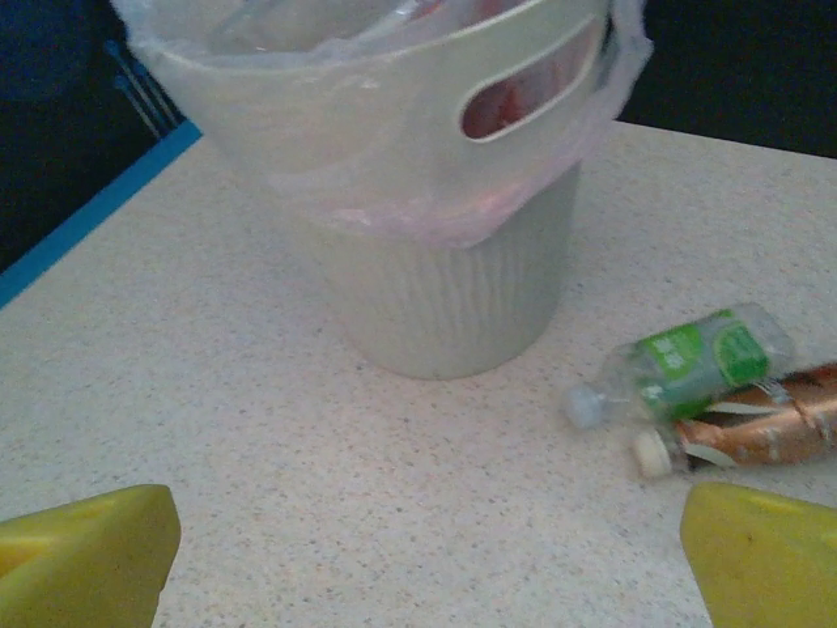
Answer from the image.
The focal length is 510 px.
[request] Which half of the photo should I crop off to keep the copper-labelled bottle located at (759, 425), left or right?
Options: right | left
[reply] left
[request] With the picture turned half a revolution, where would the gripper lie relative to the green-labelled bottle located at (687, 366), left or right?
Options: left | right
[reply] right
